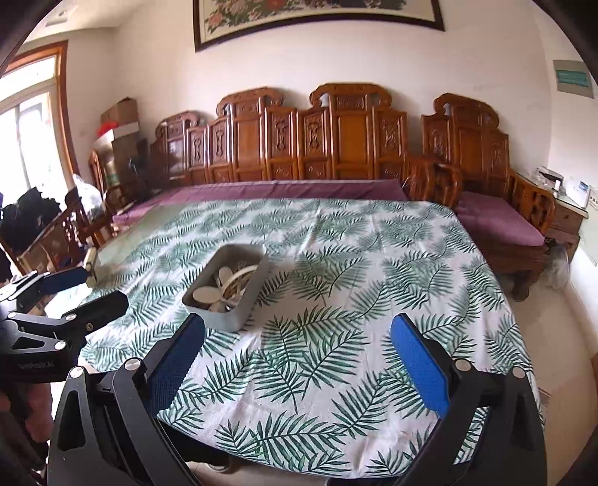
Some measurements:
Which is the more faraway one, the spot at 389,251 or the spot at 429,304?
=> the spot at 389,251
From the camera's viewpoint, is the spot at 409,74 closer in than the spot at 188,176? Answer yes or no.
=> yes
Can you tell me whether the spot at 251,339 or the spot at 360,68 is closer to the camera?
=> the spot at 251,339
